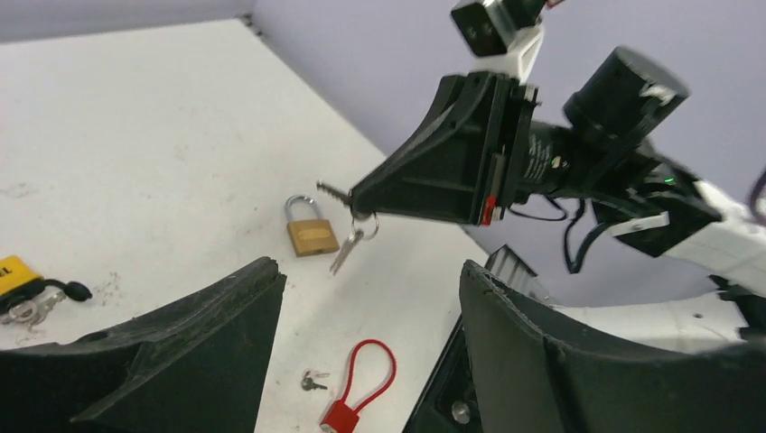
The brass padlock lies ahead of the gripper tips, along the gripper axis, by 25cm.
Seen from the wrist camera, the brass padlock is offset from the fingertips by 9cm to the left.
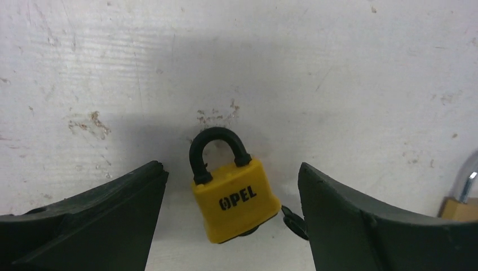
The shackle lies ahead of the gripper tips, along the gripper axis, by 1cm.
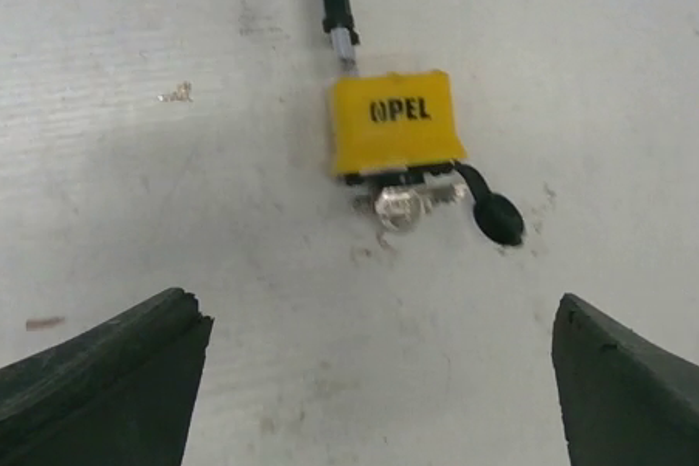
The yellow OPEL padlock located at (401, 154) lies ahead of the gripper tips, along the gripper axis, by 9cm.
